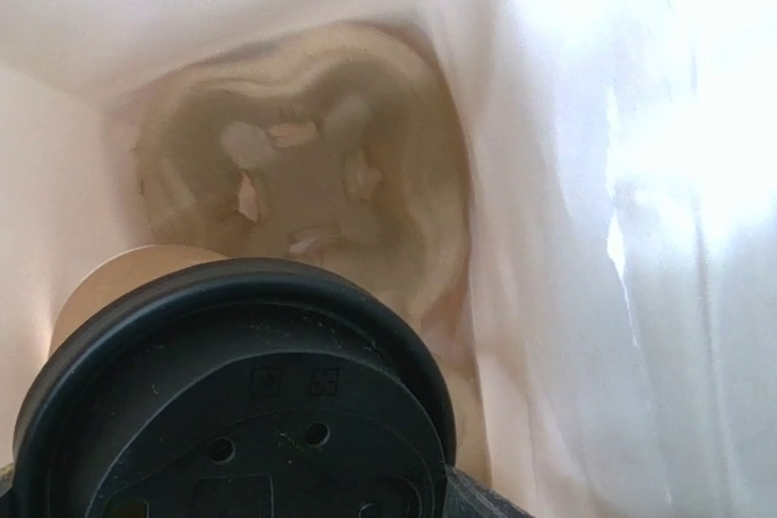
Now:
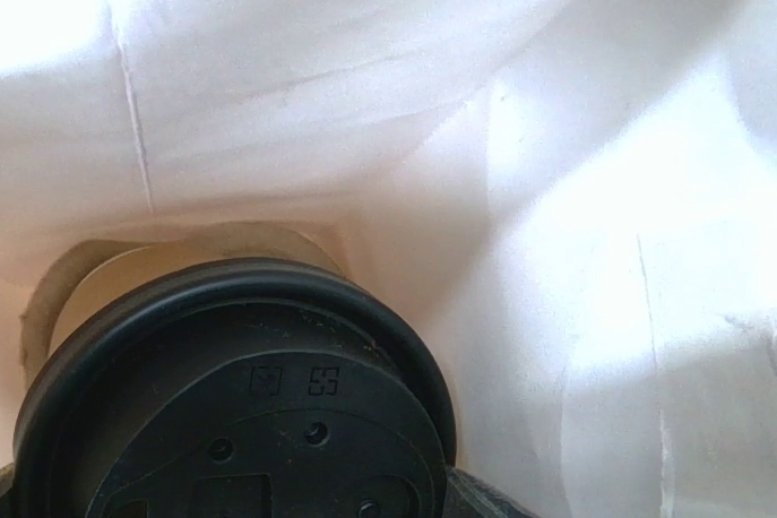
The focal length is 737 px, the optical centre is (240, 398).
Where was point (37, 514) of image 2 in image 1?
on the gripper
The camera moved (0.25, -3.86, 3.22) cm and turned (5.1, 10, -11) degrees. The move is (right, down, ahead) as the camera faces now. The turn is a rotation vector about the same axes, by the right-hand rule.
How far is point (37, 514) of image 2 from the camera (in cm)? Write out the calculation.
Same point in image 1: it moves with the camera, so can't triangulate
Estimated depth: about 12.8 cm
